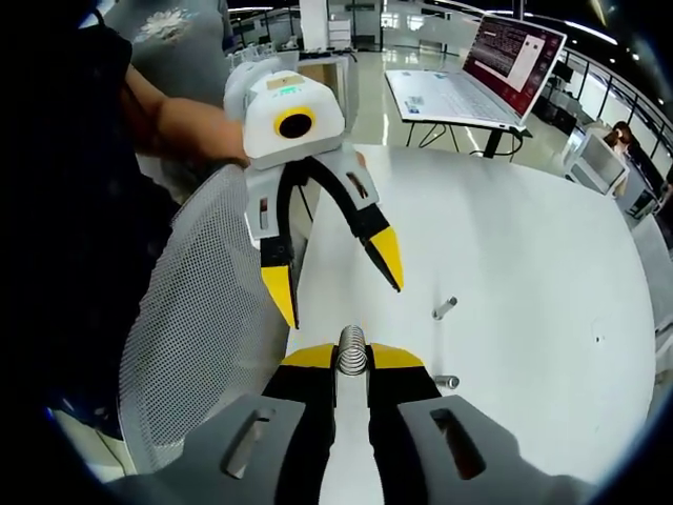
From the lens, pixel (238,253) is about 25.5 cm away.
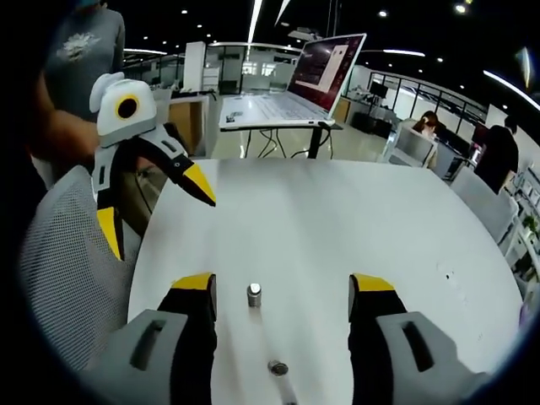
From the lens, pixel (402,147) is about 147.0 cm away.
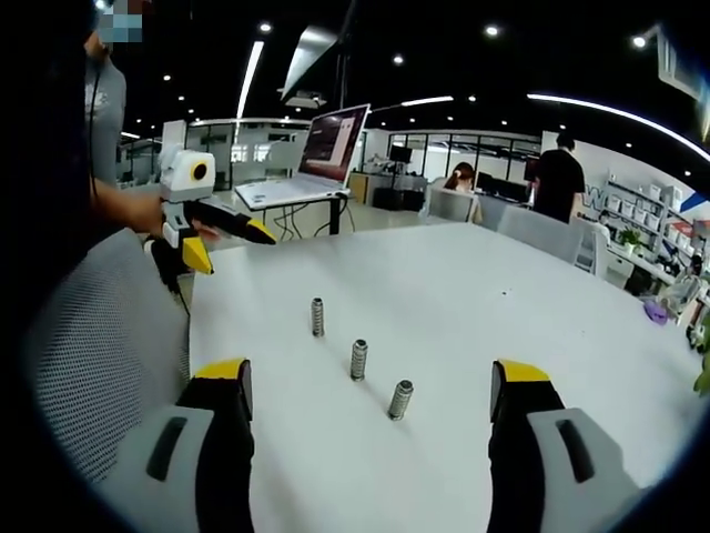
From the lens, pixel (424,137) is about 554.4 cm away.
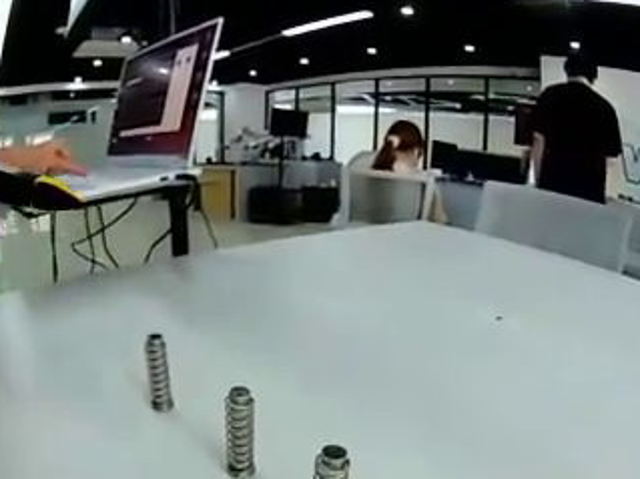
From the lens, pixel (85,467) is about 20.4 cm away.
